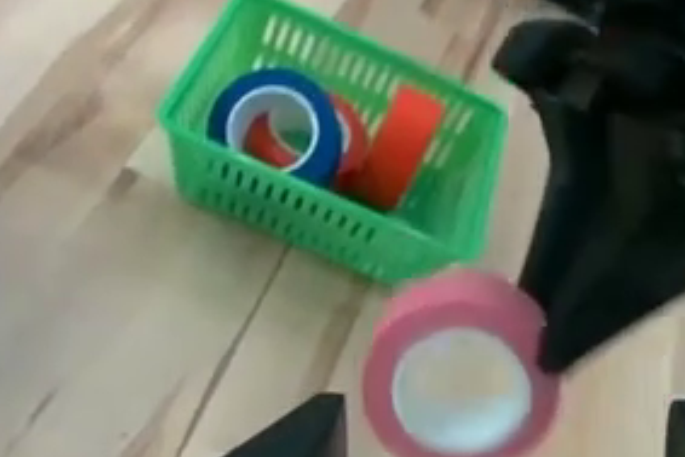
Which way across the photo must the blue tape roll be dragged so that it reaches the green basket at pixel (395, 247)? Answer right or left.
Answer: Right.
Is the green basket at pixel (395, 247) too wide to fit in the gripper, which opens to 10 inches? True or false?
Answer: False.
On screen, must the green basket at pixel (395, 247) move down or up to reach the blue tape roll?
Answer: Up.
